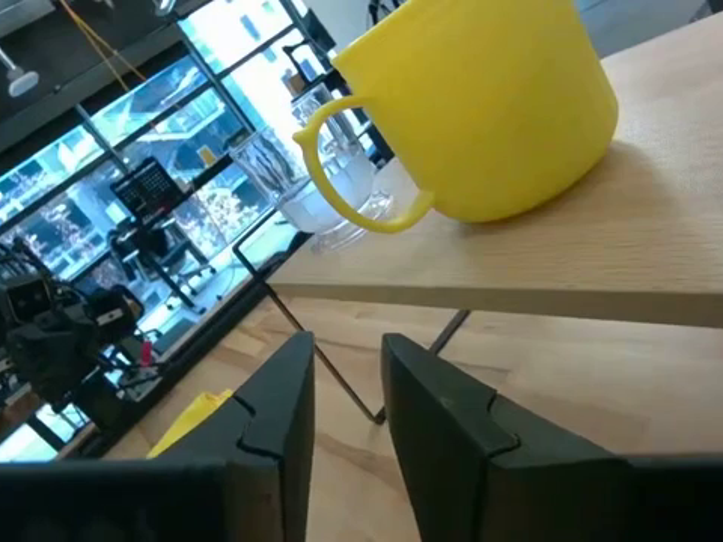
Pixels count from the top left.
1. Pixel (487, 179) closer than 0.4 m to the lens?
yes
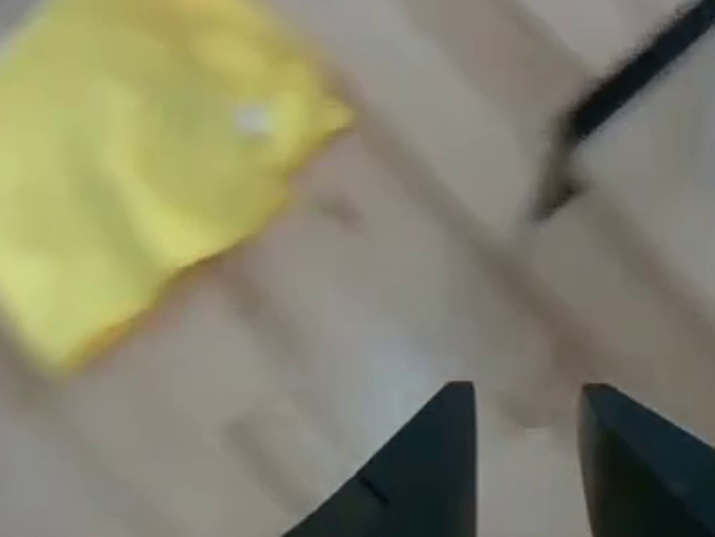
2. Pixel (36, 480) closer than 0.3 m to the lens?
no
